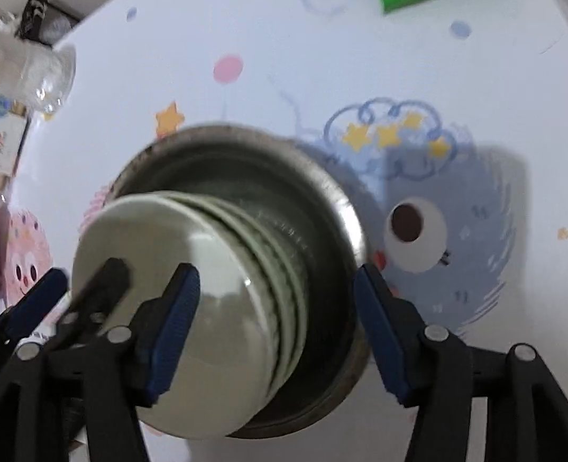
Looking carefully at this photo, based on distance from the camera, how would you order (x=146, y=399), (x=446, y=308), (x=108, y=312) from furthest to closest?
(x=446, y=308) > (x=108, y=312) > (x=146, y=399)

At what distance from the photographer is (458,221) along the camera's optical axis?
0.173m

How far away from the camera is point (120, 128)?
0.832ft

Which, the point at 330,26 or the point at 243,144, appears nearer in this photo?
the point at 243,144

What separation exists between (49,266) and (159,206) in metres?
0.277

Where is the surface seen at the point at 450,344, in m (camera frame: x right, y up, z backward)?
(0.043, -0.031, -0.074)

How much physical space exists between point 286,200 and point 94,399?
5.60 inches

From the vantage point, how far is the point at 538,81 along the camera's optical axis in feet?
0.483

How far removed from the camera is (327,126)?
0.196m

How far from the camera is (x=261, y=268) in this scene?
0.128m

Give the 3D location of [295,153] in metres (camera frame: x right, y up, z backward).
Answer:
(0.005, 0.036, -0.148)

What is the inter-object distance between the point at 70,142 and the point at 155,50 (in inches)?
5.45

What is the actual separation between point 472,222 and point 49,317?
1.385 feet

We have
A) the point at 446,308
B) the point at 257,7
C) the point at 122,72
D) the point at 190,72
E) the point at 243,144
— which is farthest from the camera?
the point at 122,72

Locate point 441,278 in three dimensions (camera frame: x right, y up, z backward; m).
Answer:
(0.094, -0.031, -0.178)

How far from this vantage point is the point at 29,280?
1.049ft

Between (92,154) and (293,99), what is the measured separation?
0.202 m

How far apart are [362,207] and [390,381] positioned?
0.129 metres

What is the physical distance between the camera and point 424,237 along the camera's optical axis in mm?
181

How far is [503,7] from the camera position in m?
0.148

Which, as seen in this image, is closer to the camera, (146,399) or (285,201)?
(146,399)

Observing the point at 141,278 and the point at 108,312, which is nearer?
the point at 108,312

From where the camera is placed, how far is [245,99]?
0.214 metres
